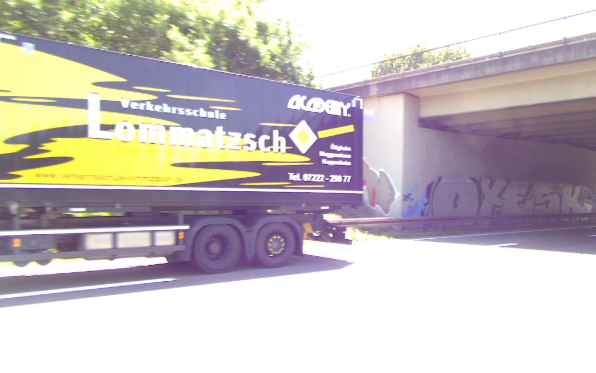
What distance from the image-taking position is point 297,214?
11740mm

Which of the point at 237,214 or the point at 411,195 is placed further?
the point at 411,195

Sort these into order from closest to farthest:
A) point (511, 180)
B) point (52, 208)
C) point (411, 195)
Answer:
point (52, 208), point (411, 195), point (511, 180)

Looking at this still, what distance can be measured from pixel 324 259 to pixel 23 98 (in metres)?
6.78

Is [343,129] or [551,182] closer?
[343,129]

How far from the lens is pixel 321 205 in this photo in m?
11.3

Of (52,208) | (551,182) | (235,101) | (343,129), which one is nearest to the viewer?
(52,208)

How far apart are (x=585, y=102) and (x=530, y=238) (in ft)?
21.5

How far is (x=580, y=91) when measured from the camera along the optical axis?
1663 cm

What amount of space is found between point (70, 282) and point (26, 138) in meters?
2.46

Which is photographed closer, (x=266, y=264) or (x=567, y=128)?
(x=266, y=264)

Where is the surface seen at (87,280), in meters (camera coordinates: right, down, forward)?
(-3.73, 1.64, 9.15)

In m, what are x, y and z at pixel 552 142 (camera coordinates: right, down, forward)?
(16.17, -2.70, 29.25)

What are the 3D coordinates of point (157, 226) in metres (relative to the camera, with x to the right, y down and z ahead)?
(-2.55, 0.71, 9.25)

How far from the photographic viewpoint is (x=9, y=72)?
10.0 metres

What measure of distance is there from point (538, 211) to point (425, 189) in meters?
10.6

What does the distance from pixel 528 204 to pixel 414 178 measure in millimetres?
10228

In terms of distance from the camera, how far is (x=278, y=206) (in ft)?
37.0

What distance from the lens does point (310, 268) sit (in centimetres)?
1020

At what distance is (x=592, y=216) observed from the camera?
29095 mm

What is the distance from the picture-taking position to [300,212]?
12952mm

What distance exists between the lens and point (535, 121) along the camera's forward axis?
77.6 ft

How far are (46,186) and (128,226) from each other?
1.41 m
